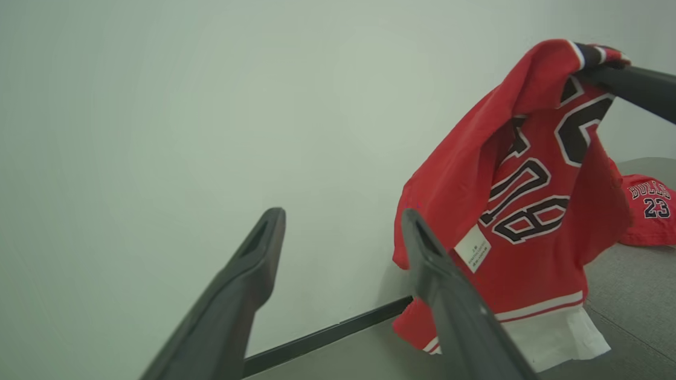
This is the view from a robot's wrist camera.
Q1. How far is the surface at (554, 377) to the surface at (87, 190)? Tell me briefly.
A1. The estimated distance from the surface at (87, 190) to the surface at (554, 377) is 694 mm.

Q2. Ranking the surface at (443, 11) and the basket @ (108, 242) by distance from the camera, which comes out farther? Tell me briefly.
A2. I can't tell, because I don't see any basket.

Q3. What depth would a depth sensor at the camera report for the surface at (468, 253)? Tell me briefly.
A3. Looking through the camera, the surface at (468, 253) is about 220 mm away.

